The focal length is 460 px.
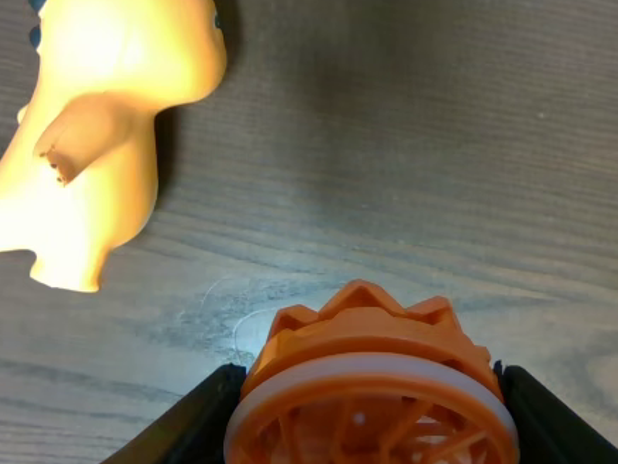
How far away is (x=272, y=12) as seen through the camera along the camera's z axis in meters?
0.23

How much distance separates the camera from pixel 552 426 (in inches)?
2.51

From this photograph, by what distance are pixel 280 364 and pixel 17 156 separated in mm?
160

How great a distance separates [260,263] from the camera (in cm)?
24.4

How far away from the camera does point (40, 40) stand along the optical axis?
186 millimetres

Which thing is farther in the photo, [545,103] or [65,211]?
[545,103]

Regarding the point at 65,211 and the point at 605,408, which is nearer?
the point at 65,211

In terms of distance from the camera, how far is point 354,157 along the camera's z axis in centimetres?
23.6

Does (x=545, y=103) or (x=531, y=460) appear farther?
(x=545, y=103)

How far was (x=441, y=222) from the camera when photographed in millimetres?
237

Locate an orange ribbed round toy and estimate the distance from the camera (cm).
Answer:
[369, 348], 7.2 cm

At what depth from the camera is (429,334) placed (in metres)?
0.07

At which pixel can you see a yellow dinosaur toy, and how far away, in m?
(94,129), 0.172 m

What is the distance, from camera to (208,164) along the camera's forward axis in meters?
0.24

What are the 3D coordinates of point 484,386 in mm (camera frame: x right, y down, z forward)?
(28, 25, 71)

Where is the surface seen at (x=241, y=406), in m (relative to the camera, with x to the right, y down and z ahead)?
(-0.011, 0.029, 0.077)

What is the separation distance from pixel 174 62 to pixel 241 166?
0.06 meters

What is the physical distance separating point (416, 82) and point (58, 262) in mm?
181

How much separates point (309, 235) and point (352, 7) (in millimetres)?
118
